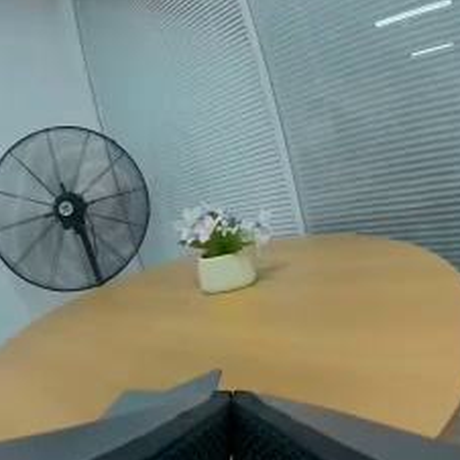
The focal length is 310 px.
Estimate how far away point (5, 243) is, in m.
1.15
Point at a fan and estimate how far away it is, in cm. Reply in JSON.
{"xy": [66, 194], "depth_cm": 132.5}
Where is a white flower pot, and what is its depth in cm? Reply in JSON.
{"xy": [222, 273], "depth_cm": 63.2}
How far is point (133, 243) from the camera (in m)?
1.47
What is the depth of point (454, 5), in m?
0.57
